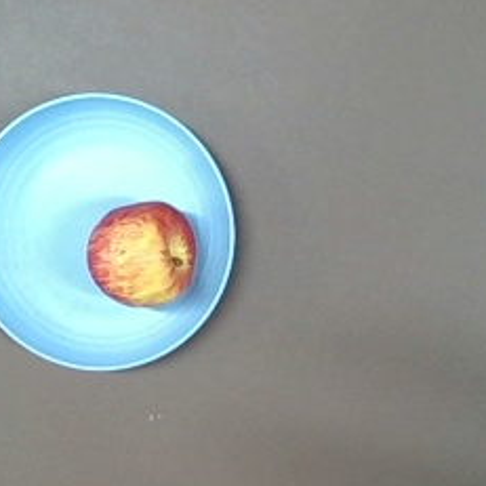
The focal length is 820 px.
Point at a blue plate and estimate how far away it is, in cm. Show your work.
Position in the image: (32, 217)
Edge pixels: (99, 93), (99, 371)
Apparent span = 371 - 93 = 278 px
Physical span ~ 20.1 cm
Distance from the camera = focal length * physical span / apparent span = 820 * 20.1 / 278 = 59.3 cm
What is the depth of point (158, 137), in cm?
58.7
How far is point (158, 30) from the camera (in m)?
0.589
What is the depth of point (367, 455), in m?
0.627
